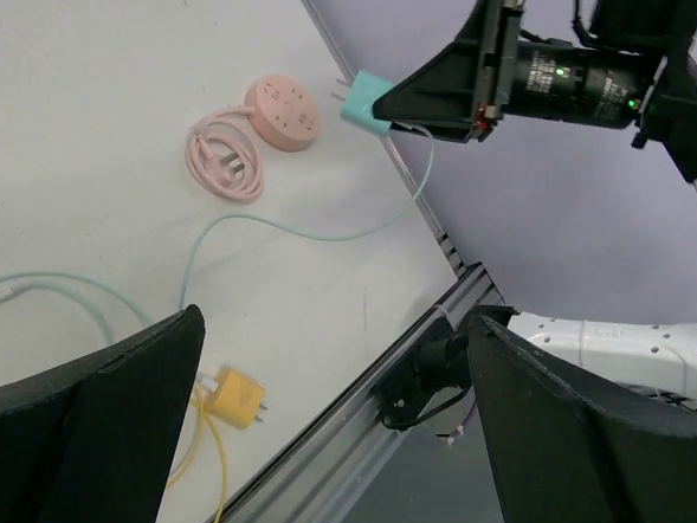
Looking at the spot at pixel (685,157) and the spot at pixel (520,161), the one further back is the spot at pixel (520,161).
The distance from the camera to the spot at pixel (189,31) is 584 mm.
The distance from the camera to the spot at pixel (140,27) is 537 mm.
Between the spot at pixel (382,32) and the spot at pixel (170,363), the lens is nearest to the spot at pixel (170,363).
A string stretched from the spot at pixel (170,363) to the spot at pixel (685,157) would measure 381 mm.
The depth of the spot at pixel (445,1) is 717 mm.
The spot at pixel (189,31) and the spot at pixel (382,32) are 349 mm apart.
